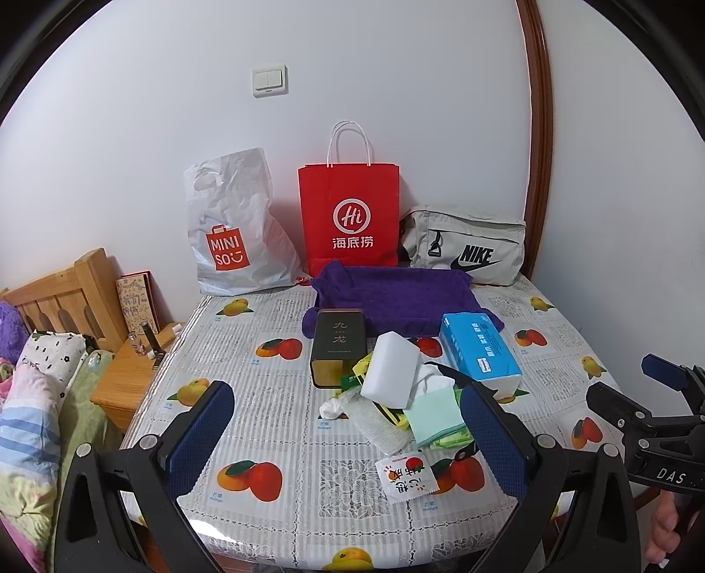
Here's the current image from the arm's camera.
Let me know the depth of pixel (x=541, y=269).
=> 748 millimeters from the camera.
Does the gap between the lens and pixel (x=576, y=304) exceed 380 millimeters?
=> yes
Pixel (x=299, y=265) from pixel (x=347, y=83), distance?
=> ~500 millimeters
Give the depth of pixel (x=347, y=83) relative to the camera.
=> About 517 millimeters from the camera.
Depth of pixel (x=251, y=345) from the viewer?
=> Around 473 millimeters.
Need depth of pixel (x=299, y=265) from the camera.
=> Pixel (x=299, y=265) sits about 666 millimeters away.
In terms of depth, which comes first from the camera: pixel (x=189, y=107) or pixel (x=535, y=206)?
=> Going with pixel (x=189, y=107).
